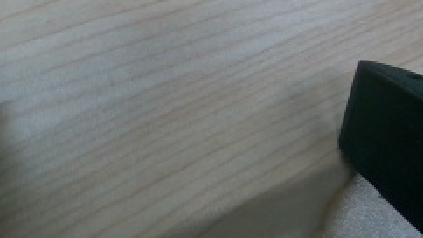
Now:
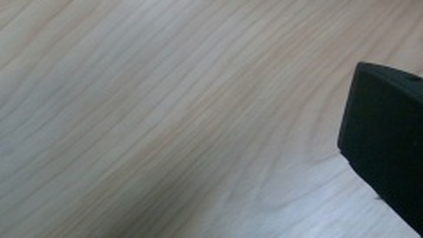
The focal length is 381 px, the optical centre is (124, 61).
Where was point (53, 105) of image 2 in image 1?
out of view
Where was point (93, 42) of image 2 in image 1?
out of view
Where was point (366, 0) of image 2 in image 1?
out of view
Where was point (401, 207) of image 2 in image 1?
on the gripper
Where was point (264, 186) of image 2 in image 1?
out of view
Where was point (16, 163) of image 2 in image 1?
out of view
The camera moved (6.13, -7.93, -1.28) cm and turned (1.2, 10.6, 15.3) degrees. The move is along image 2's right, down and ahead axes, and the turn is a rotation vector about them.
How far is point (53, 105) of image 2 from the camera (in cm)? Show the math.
Same point in image 1: out of view, so can't triangulate
Depth by eye ≈ 15.3 cm
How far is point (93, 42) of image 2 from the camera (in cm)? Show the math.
Same point in image 1: out of view, so can't triangulate
Depth by eye ≈ 16.7 cm
